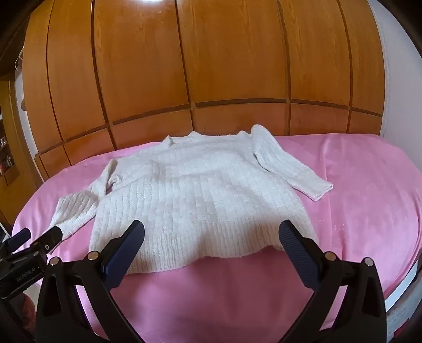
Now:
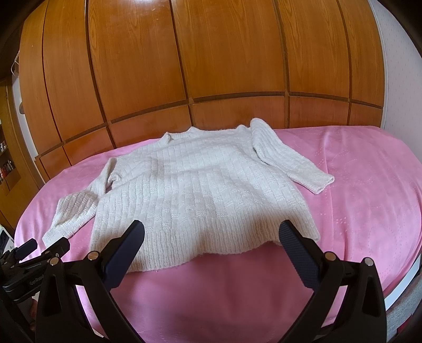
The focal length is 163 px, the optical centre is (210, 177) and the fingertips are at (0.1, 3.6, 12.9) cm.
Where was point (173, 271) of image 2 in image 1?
[174, 273]
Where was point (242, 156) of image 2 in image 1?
[243, 161]
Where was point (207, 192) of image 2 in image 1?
[208, 197]
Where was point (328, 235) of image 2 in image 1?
[326, 241]
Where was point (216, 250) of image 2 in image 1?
[217, 254]
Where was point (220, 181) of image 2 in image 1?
[221, 186]
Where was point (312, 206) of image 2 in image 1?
[311, 213]
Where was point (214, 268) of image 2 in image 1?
[214, 272]
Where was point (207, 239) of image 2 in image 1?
[209, 242]
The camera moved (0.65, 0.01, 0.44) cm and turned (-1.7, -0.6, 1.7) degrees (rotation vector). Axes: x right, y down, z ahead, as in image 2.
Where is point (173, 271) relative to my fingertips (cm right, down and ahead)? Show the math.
In image 1: (174, 273)
Lens distortion: too large to triangulate
Depth ~ 19.2 cm
Right of the camera ~ -5.0 cm
Down from the camera ~ 12.9 cm
From the fingertips = (right, down, depth) - fingertips = (-5.0, 12.9, 19.2) - (0.1, 3.6, 12.9) = (-5.1, 9.3, 6.3) cm
Between the fingers? no
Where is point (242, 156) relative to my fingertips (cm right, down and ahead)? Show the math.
In image 1: (243, 161)
Lens distortion: small
Without the rotation = (243, 161) rotated by (1.7, 0.6, -1.7) degrees = (244, 155)
Shift in x = 244 - 242 = 2 px, too small to triangulate
Depth ~ 37.3 cm
Right of the camera ~ 7.5 cm
Down from the camera ~ -4.9 cm
From the fingertips = (right, down, depth) - fingertips = (7.5, -4.9, 37.3) - (0.1, 3.6, 12.9) = (7.4, -8.5, 24.4) cm
Between the fingers? no
